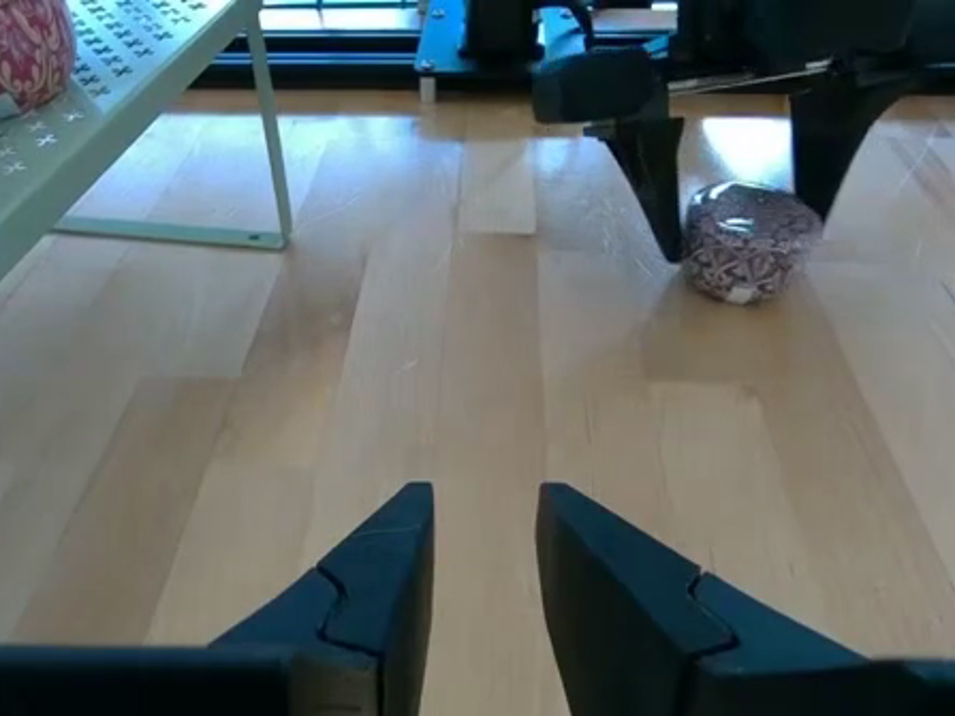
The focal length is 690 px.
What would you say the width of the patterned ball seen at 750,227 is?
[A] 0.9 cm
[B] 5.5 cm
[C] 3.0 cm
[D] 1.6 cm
B
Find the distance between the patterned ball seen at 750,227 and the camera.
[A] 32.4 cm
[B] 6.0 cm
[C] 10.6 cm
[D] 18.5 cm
A
